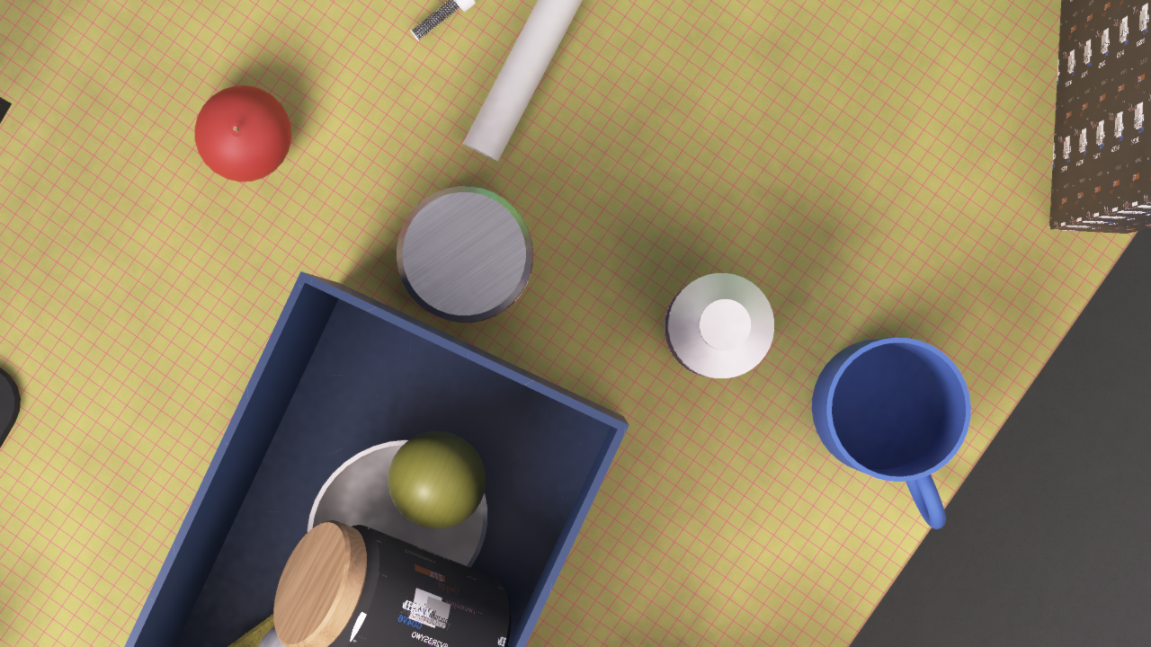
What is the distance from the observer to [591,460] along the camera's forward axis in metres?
1.67

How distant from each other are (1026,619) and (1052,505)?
0.11 meters

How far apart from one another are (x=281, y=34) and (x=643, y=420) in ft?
1.10

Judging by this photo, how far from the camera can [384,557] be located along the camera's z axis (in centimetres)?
151.6

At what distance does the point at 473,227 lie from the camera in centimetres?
163.6

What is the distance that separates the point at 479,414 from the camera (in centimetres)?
166.6

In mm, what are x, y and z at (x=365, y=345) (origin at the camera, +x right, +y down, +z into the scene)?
(-133, 14, 1667)

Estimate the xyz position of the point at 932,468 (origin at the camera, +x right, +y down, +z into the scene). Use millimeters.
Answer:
(212, 86, 1563)

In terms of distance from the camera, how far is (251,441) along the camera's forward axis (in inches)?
61.17

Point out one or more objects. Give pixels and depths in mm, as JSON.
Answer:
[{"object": "bottle", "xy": [719, 325], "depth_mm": 1533}, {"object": "mug", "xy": [894, 414], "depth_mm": 1664}]

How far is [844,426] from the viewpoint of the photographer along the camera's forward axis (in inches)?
65.52

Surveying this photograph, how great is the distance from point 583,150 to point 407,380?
0.18 metres

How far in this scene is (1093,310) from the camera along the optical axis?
239.1 cm

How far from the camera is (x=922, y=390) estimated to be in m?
1.66

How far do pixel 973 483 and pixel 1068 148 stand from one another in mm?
817
